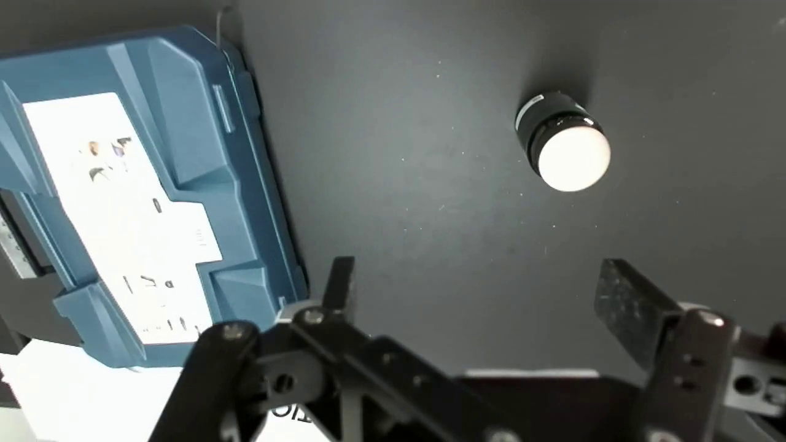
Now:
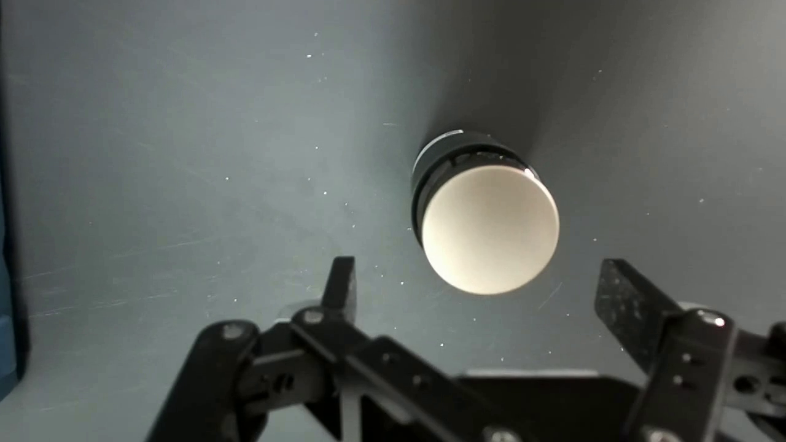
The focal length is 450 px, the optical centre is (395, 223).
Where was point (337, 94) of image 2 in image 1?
[459, 92]
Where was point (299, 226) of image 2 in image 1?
[451, 175]
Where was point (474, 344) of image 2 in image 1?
[575, 222]
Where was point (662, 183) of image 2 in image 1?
[684, 90]
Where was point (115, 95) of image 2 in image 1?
[331, 128]
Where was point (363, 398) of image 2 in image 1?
on the gripper
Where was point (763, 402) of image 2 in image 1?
on the gripper
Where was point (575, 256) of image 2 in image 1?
[632, 151]
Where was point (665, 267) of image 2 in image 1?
[698, 143]
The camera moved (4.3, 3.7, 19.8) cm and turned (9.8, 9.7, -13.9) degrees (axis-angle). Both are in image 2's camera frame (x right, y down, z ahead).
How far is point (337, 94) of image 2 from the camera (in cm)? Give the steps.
Same point in image 1: (459, 92)
Lens distortion: small
Corrected for the turn = (459, 92) rotated by (-9.8, -9.7, 13.9) degrees = (401, 182)
Shift in y = 182 − 94 = 88 px
Pixels from centre = 182 − 223 = -41 px
Depth = (focal length × move down − pixels from centre × move ahead) ÷ shift = (450 × 3.7 − (-41) × 19.8) ÷ 88 = (1665 − (-811.8)) ÷ 88 = 2476.8 ÷ 88 = 28.1 cm
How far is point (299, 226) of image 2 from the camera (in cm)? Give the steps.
Same point in image 1: (451, 175)
Lens distortion: small
Corrected for the turn = (451, 175) rotated by (-9.8, -9.7, 13.9) degrees = (376, 257)
Shift in x = 376 − 299 = 77 px
Pixels from centre = 376 − 395 = -19 px
Depth = (focal length × move right − pixels from centre × move ahead) ÷ shift = (450 × 4.3 − (-19) × 19.8) ÷ 77 = (1935 − (-376.2)) ÷ 77 = 2311.2 ÷ 77 = 30.0 cm
